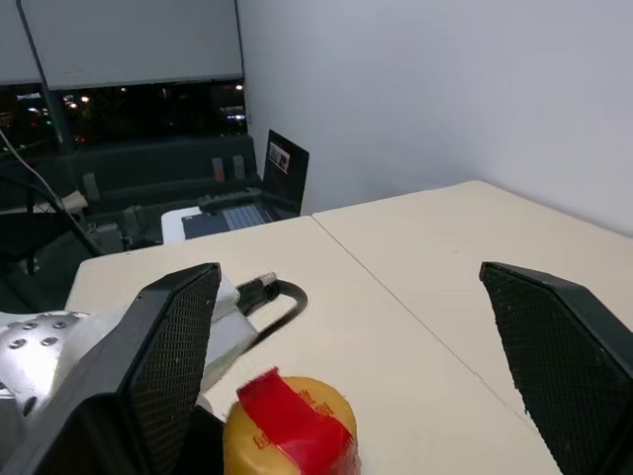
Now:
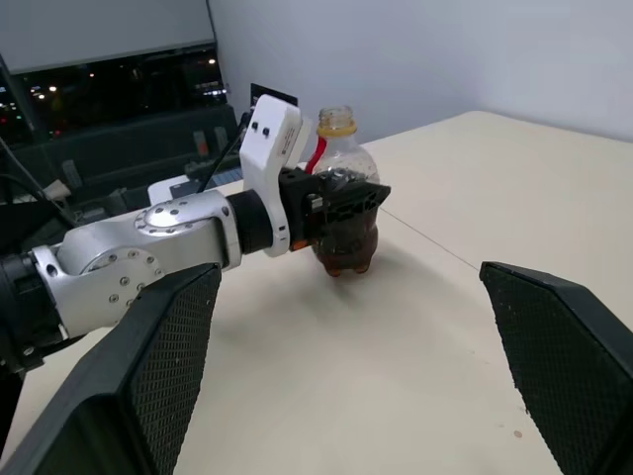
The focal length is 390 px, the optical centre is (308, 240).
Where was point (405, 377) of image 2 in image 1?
[365, 455]
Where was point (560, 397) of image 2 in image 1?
on the gripper
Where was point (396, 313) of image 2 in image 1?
[367, 388]
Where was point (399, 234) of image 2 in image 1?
[383, 302]
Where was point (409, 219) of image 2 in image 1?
[396, 290]
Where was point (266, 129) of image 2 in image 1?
moved
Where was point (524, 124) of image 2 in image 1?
[520, 200]
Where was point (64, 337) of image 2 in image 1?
hidden
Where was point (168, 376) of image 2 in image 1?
on the gripper
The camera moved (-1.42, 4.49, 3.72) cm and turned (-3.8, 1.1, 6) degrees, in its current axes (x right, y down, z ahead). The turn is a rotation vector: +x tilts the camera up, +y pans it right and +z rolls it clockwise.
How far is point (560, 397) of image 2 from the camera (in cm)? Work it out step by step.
Same point in image 1: it moves with the camera, so can't triangulate
Estimated depth: about 7.1 cm
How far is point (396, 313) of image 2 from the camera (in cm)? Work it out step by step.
Same point in image 1: (367, 388)
Lens distortion: small
Corrected for the turn = (367, 388) rotated by (3.8, -1.1, -6) degrees = (372, 352)
Parallax in y = 352 - 313 = 39 px
Pixels from centre = 352 - 240 = 112 px
Depth = (focal length * move down - pixels from centre * move ahead) / parallax = (390 * 4.49 - 112 * 3.72) / 39 = (1751.1 - 416.64) / 39 = 1334.46 / 39 = 34.2 cm
